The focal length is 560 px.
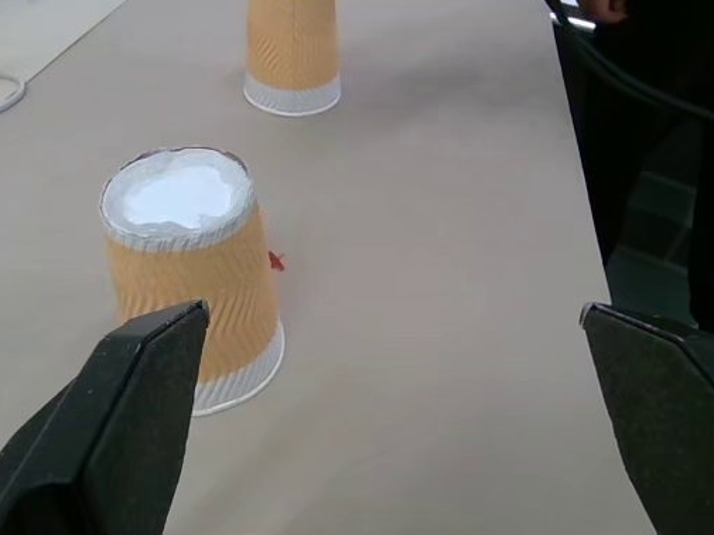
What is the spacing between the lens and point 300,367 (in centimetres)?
24.6

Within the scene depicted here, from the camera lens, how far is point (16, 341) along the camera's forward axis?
24.3cm

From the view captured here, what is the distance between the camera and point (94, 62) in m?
0.436

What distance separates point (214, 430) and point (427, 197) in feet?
0.620

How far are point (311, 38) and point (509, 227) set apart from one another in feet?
0.603

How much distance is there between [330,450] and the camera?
0.218m

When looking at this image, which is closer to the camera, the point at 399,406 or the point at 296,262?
the point at 399,406

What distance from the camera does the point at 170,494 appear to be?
81 millimetres

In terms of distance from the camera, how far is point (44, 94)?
15.67 inches

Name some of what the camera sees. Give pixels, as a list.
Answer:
- person [687, 87]

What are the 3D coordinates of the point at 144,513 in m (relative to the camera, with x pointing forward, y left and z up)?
(0.071, 0.028, -0.032)

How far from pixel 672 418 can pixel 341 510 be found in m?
0.151

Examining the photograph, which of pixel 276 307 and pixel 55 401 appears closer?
pixel 55 401

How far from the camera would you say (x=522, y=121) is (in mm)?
410

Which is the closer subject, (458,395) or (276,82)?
(458,395)

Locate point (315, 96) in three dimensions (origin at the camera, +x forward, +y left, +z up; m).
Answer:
(0.400, 0.029, 0.121)

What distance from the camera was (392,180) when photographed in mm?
349

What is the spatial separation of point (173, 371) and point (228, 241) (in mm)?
114
